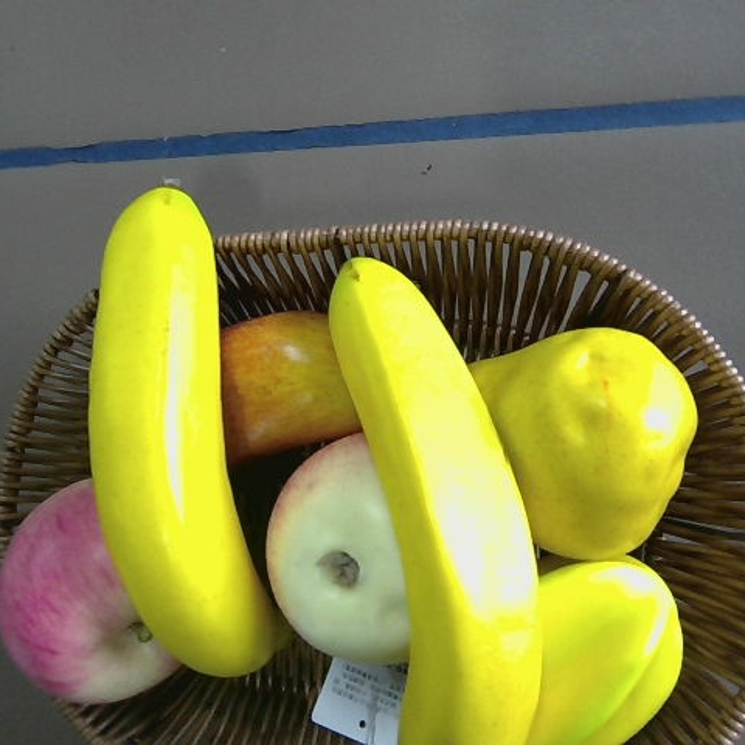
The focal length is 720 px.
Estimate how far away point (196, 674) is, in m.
0.32
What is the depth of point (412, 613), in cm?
21.4
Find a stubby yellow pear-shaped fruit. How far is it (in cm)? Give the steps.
Pixel: (592, 407)
Edge pixels: (563, 333), (641, 542)
Apparent span = √((641 - 563)² + (542 - 333)²) = 223 px
Physical span ≈ 7.1 cm
Depth = focal length · physical span / apparent span = 720 · 7.1 / 223 = 22.9 cm
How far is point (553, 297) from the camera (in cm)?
27.2
